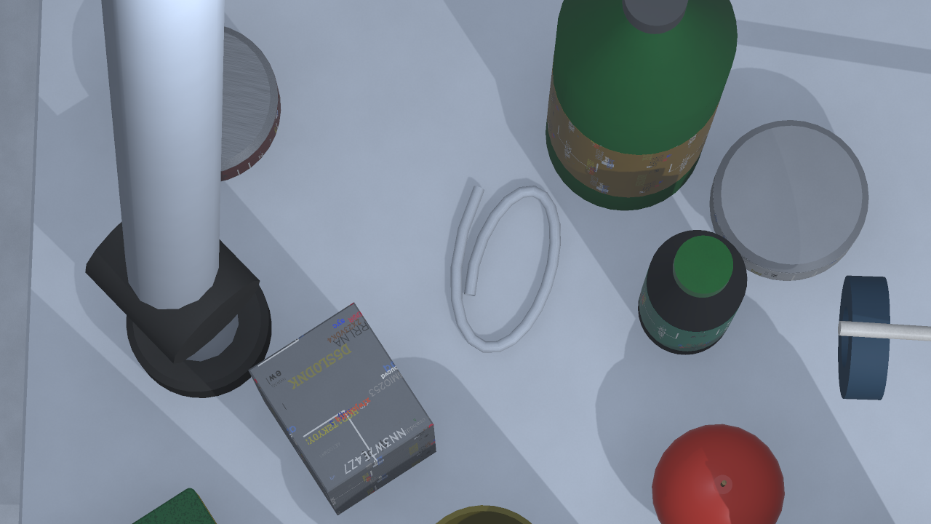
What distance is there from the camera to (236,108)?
1759mm

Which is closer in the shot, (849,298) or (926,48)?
(849,298)

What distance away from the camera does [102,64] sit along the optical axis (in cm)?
179.9

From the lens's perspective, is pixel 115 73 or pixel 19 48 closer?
pixel 115 73

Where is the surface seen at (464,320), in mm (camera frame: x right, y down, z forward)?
(-1, 32, 1769)

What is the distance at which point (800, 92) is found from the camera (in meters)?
1.796

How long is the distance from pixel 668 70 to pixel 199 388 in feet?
1.168

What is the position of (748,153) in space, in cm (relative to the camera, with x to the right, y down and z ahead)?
(15.5, -5.9, 175.5)

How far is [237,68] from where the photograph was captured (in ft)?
5.784

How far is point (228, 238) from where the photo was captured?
1.783 metres

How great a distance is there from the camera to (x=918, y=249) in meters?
1.781

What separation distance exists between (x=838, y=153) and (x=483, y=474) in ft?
0.858

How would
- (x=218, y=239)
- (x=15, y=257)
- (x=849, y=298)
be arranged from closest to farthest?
(x=218, y=239) < (x=849, y=298) < (x=15, y=257)

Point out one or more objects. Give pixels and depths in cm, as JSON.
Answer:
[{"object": "box", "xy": [345, 408], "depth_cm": 163.5}, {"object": "can", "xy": [789, 199], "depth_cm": 175.0}]

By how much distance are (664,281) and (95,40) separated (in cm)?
36.6

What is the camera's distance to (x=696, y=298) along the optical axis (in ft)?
5.407

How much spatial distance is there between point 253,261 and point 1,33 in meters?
1.017

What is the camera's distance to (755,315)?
1.775 m
